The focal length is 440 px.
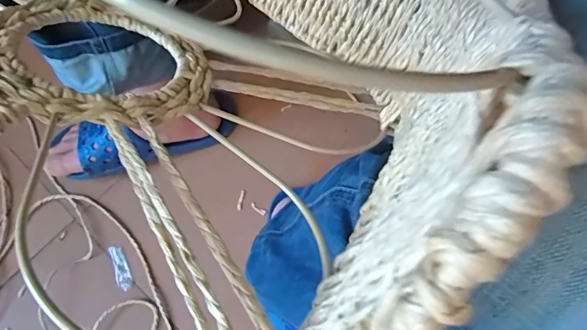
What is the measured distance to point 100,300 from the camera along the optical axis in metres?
0.589

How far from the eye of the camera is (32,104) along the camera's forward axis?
7.28 inches

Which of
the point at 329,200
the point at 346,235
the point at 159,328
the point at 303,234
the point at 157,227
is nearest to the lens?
the point at 157,227

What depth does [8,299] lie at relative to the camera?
0.593 metres

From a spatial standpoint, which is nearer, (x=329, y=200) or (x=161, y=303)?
(x=329, y=200)

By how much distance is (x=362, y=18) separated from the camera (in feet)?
1.008

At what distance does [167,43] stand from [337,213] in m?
0.144

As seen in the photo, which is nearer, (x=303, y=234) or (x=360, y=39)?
(x=360, y=39)

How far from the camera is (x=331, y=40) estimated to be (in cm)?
32.7

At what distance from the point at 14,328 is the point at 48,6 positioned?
1.698 ft

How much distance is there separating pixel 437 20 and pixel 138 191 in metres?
0.189

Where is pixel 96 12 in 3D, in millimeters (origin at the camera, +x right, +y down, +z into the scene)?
(-116, -90, 259)

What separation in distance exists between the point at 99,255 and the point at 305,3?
470 millimetres

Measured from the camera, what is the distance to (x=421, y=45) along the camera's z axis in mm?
260

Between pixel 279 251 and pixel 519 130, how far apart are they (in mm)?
375

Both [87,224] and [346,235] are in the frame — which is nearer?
[346,235]

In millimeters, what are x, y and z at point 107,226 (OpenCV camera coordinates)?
(-267, 88, 629)

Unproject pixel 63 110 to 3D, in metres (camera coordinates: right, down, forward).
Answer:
(-0.100, -0.023, 0.190)

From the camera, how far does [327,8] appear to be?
320 mm

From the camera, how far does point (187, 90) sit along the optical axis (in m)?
0.233

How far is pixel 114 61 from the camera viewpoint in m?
0.450

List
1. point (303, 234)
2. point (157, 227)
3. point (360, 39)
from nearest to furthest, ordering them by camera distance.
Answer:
1. point (157, 227)
2. point (360, 39)
3. point (303, 234)

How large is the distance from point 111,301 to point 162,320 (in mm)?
74
